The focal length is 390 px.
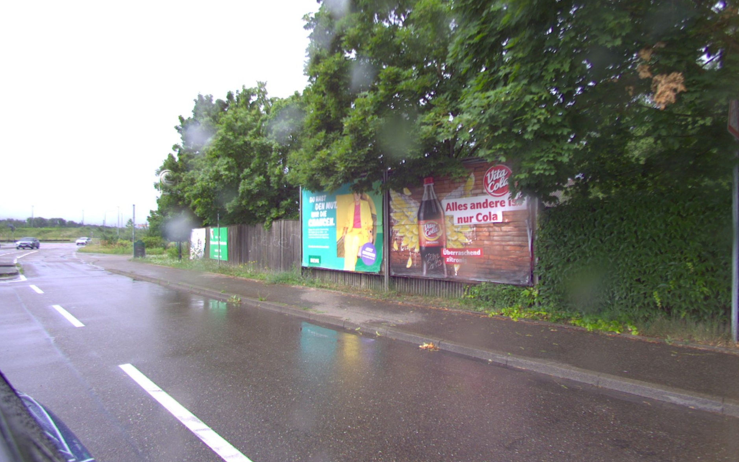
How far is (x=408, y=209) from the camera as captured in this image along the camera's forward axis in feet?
31.1

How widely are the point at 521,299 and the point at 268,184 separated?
10.7m

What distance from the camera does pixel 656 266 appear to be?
6.07 metres

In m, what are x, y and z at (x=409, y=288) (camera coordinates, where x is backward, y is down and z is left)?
(-9.61, 1.37, -0.98)

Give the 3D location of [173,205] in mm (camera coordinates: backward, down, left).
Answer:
(-21963, -1392, 11004)

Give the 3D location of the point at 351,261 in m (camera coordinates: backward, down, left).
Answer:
(-10.89, 0.82, 0.49)

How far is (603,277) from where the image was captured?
6538 mm

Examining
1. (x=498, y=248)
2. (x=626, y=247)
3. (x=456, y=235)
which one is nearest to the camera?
(x=626, y=247)

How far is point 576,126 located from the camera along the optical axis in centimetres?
454

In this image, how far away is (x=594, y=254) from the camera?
6.68m

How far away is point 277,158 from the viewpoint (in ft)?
46.0

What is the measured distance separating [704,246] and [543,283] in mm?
2355

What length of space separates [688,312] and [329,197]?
850 centimetres

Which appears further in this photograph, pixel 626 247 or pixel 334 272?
pixel 334 272

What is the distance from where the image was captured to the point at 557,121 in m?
4.55

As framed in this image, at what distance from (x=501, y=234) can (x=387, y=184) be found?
8.47 feet

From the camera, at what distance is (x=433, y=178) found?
29.5ft

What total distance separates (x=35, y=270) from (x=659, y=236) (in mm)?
24845

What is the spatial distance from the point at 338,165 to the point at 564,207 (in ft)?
14.0

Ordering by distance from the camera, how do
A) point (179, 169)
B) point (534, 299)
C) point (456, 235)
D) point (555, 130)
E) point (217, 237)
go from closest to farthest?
point (555, 130)
point (534, 299)
point (456, 235)
point (217, 237)
point (179, 169)

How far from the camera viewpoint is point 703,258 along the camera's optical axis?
18.7 ft

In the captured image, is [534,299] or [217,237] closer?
[534,299]

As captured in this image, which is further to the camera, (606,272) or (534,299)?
(534,299)
